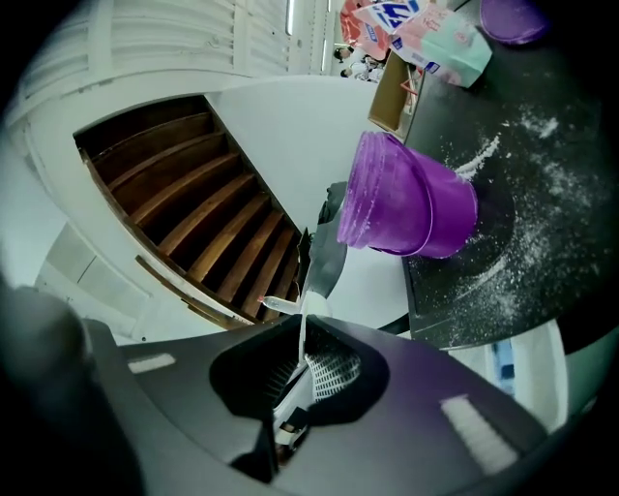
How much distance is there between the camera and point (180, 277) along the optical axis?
72.6 cm

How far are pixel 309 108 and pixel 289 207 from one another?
103.5cm

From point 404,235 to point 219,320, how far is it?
5.370 feet

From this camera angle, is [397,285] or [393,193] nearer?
[393,193]

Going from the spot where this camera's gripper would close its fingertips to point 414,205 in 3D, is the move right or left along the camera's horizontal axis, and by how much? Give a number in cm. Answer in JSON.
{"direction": "right", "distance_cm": 11.4}

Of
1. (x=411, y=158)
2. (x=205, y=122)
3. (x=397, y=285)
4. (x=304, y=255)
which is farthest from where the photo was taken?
(x=205, y=122)

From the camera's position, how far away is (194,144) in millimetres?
871

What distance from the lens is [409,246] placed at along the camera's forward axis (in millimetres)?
161

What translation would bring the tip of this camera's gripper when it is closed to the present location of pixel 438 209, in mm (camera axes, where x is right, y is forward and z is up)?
(145, 14, 88)

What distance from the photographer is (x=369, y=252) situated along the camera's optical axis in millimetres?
466

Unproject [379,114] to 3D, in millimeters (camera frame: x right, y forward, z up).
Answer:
(388, 585, 689)

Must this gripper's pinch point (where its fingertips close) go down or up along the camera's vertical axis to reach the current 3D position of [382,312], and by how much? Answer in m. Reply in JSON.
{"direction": "down", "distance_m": 0.160}

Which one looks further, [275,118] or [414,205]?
[275,118]

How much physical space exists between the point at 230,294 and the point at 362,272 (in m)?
1.004

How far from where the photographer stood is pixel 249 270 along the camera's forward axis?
118.6cm

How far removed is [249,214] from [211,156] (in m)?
0.665

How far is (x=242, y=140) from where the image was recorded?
121.3cm

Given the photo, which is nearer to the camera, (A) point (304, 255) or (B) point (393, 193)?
(B) point (393, 193)

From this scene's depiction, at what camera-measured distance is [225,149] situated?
122.3 cm

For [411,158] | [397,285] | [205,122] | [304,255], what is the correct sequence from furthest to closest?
[205,122]
[304,255]
[397,285]
[411,158]

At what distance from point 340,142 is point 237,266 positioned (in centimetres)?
140.1

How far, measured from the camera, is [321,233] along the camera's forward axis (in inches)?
22.43

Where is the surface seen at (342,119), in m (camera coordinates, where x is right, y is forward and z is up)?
(0.294, 0.979, 1.022)

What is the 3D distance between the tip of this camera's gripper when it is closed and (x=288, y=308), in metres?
0.647

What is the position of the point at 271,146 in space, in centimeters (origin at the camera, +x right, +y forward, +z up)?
(-34.6, 123.3, 92.4)

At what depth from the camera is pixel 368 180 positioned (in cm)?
12.5

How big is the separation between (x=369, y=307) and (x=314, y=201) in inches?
52.41
